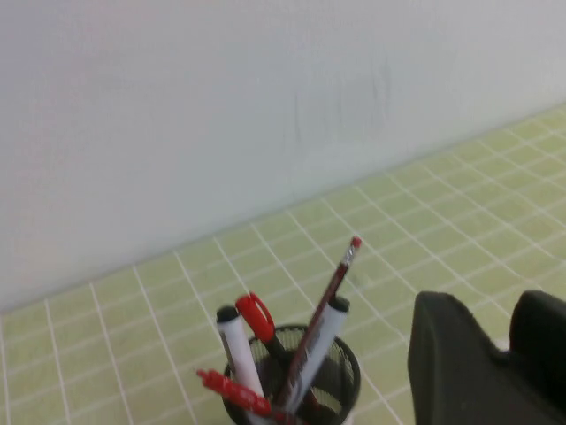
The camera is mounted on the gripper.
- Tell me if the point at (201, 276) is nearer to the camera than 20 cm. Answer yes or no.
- no
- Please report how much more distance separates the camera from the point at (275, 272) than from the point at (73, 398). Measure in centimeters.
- 9.8 cm
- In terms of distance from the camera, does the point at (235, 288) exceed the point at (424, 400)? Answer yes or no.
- yes
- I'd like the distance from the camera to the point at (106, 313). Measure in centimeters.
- 55.4 cm
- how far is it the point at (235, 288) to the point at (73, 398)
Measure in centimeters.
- 18.1 cm
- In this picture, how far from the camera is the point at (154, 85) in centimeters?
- 50.6 cm
